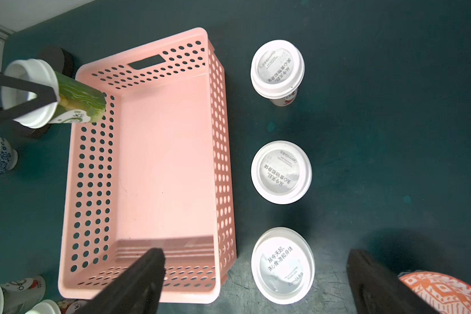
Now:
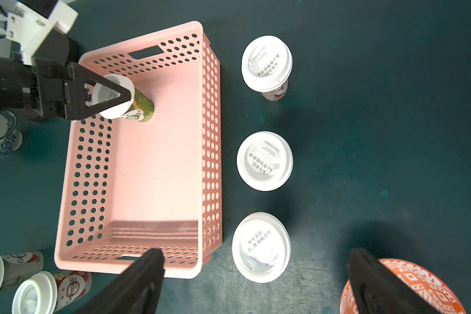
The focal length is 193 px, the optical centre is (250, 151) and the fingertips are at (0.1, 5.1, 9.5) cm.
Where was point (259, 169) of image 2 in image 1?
[276, 181]
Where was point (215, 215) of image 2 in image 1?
[228, 231]
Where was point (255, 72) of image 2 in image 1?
[266, 78]
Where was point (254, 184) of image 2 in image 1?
[271, 197]
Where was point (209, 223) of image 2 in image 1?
[224, 240]
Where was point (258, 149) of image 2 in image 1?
[274, 160]
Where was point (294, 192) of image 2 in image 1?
[310, 201]
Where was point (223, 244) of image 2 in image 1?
[237, 260]
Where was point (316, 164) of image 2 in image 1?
[332, 171]
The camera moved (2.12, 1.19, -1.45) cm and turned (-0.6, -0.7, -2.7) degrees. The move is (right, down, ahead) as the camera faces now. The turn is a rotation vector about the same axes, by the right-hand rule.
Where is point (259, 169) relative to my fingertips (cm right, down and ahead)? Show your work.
In image 1: (276, 181)
Lens distortion: small
Without the rotation = (276, 181) rotated by (0.6, 0.7, 2.7) degrees = (277, 180)
Shift in x = 277 − 259 = 18 px
Pixels from centre = 277 − 250 = 27 px
Depth = (focal length × move right − pixels from centre × move ahead) / shift = (193 × 2.12 − 27 × (-1.45)) / 18 = (409.16 − (-39.15)) / 18 = 448.31 / 18 = 24.9 cm
Right of the camera ≈ 1.2 cm
Down from the camera ≈ 2.1 cm
Offset = (right, down, depth) − fingertips = (1.2, 2.1, 24.9) − (0.1, 5.1, 9.5) = (1.1, -3.0, 15.4) cm
Between the fingers? no
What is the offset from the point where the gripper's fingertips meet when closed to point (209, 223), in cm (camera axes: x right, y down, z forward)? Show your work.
In image 1: (224, 240)
Lens distortion: small
Without the rotation = (224, 240) rotated by (0.6, 0.7, 2.7) degrees = (222, 236)
Shift in x = 222 − 209 = 13 px
Pixels from centre = 222 − 250 = -28 px
Depth = (focal length × move right − pixels from centre × move ahead) / shift = (193 × 2.12 − (-28) × (-1.45)) / 13 = (409.16 − 40.6) / 13 = 368.56 / 13 = 28.4 cm
Right of the camera ≈ -6.0 cm
Down from the camera ≈ 9.8 cm
Offset = (right, down, depth) − fingertips = (-6.0, 9.8, 28.4) − (0.1, 5.1, 9.5) = (-6.1, 4.7, 18.9) cm
Between the fingers? no
